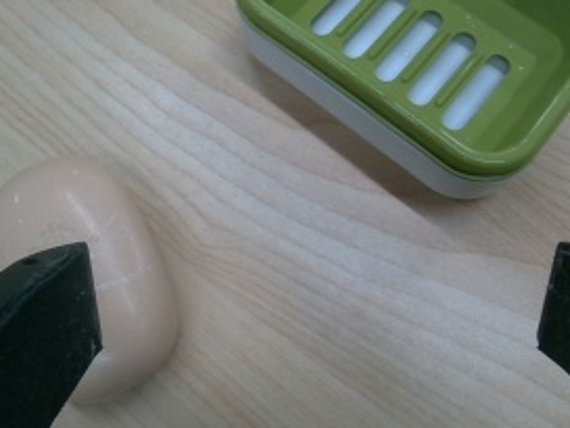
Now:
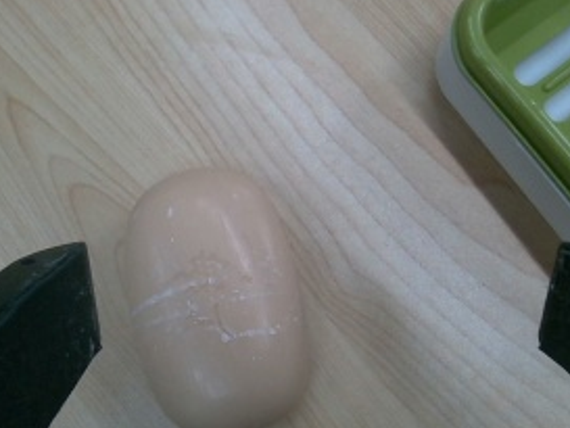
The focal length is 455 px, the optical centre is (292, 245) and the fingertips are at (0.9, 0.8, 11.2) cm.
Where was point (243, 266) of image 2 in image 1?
[89, 229]
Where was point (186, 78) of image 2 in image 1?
[31, 95]
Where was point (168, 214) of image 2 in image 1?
[15, 201]
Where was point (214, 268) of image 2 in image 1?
[62, 236]
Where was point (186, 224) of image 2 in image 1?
[34, 205]
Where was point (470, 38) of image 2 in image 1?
[253, 5]
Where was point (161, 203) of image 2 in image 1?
[9, 194]
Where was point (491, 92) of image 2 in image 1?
[292, 47]
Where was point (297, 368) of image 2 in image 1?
[163, 315]
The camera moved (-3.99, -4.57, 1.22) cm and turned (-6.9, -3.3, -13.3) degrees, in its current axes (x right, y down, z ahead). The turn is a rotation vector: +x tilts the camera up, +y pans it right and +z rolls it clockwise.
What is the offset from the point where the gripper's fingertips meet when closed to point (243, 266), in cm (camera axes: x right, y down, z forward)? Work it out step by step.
Match in image 1: (89, 229)
Lens distortion: small
Without the rotation = (89, 229) rotated by (6.9, 3.3, 13.3) degrees = (132, 132)
Shift in y = 132 - 266 = -134 px
Pixels from centre = 132 - 245 = -113 px
Depth = (focal length * move down - pixels from centre * move ahead) / shift = (455 * (-4.57) - (-113) * 1.22) / (-134) = (-2079.35 - (-137.86)) / (-134) = -1941.49 / (-134) = 14.5 cm
Right of the camera = (x - centre x) * depth / focal length = (243 - 292) * 14.5 / 455 = -1.6 cm
Down from the camera = (y - centre y) * depth / focal length = (266 - 245) * 14.5 / 455 = 0.7 cm
Offset = (right, down, depth) - fingertips = (-1.6, 0.7, 14.5) - (0.9, 0.8, 11.2) = (-2.5, -0.1, 3.3) cm
Between the fingers? no
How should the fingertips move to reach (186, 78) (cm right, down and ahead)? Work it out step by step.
Match in image 1: (31, 95)
Lens distortion: small
Without the rotation = (31, 95) rotated by (6.9, 3.3, 13.3) degrees = (100, -19)
Shift in y = -19 - 78 = -97 px
Pixels from centre = -19 - 245 = -264 px
Depth = (focal length * move down - pixels from centre * move ahead) / shift = (455 * (-4.57) - (-264) * 1.22) / (-97) = (-2079.35 - (-322.08)) / (-97) = -1757.27 / (-97) = 18.1 cm
Right of the camera = (x - centre x) * depth / focal length = (186 - 292) * 18.1 / 455 = -4.2 cm
Down from the camera = (y - centre y) * depth / focal length = (78 - 245) * 18.1 / 455 = -6.6 cm
Offset = (right, down, depth) - fingertips = (-4.2, -6.6, 18.1) - (0.9, 0.8, 11.2) = (-5.1, -7.4, 6.9) cm
Between the fingers? no
